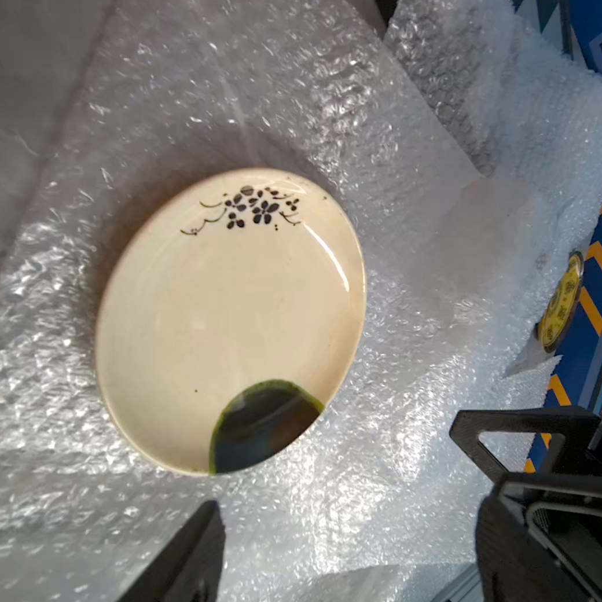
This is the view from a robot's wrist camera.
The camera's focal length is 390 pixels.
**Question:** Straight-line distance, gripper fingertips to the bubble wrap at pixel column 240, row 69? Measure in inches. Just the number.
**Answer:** 7.0

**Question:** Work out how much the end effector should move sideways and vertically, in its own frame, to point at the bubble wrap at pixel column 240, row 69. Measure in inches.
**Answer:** left: 2.0 / up: 3.8

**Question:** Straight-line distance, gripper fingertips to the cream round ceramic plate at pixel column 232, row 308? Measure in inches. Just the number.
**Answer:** 5.5

